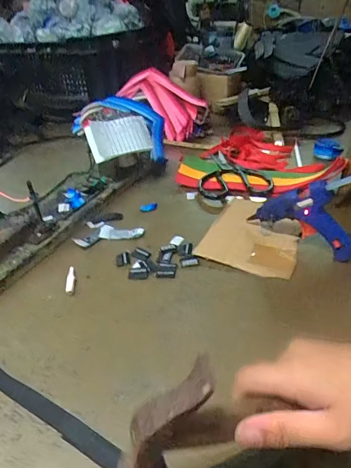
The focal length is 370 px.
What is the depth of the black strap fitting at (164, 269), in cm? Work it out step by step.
Edge pixels: (156, 270), (176, 270)
Real span ≈ 2.6 cm
Span in pixels = 176 - 156 = 20 px
Depth = focal length × real span / span in pixels = 370 × 2.6 / 20 = 48.1 cm
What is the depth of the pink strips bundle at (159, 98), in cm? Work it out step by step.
Edge pixels: (127, 81), (191, 136)
Real span ≈ 20.3 cm
Span in pixels = √((191 - 127)² + (136 - 81)²) = 84 px
Depth = focal length × real span / span in pixels = 370 × 20.3 / 84 = 89.4 cm
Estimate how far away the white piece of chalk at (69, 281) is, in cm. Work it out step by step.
Edge pixels: (72, 267), (68, 295)
Real span ≈ 3.5 cm
Span in pixels = √((72 - 68)² + (295 - 267)²) = 28 px
Depth = focal length × real span / span in pixels = 370 × 3.5 / 28 = 46.2 cm
